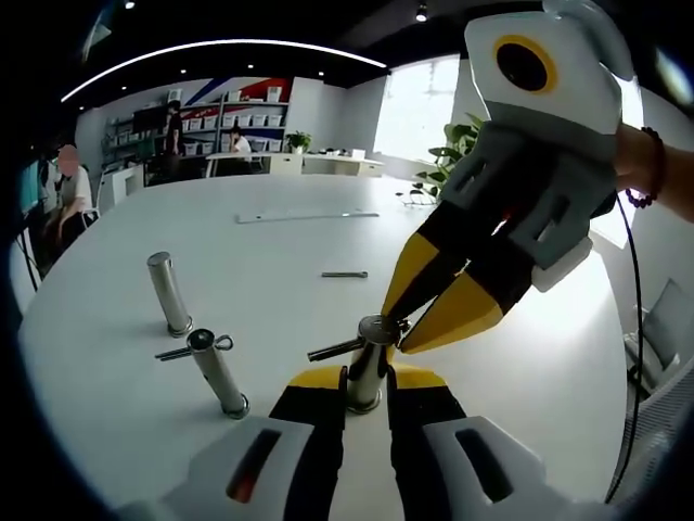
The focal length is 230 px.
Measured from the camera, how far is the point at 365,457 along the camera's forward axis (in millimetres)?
94

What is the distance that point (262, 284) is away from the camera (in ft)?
0.71

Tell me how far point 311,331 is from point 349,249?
168 millimetres

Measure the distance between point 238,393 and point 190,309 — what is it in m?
0.11

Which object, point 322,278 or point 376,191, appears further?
point 376,191

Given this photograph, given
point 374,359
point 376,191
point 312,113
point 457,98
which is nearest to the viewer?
point 374,359

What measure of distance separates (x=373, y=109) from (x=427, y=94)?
154.5cm

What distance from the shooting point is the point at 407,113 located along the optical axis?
3.29 m

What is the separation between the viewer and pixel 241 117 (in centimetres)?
373.2

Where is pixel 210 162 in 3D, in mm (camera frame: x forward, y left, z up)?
(2215, 1904, 1286)

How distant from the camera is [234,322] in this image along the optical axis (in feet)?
0.54

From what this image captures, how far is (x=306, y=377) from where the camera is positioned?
8.8cm

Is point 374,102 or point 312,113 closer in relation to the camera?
point 374,102

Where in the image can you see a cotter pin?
(333, 348)

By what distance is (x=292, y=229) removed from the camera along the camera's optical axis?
355mm

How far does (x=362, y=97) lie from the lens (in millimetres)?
4241

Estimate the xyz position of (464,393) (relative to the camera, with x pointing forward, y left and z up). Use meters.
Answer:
(0.139, -0.075, -0.095)

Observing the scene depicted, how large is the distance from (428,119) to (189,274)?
372.8cm
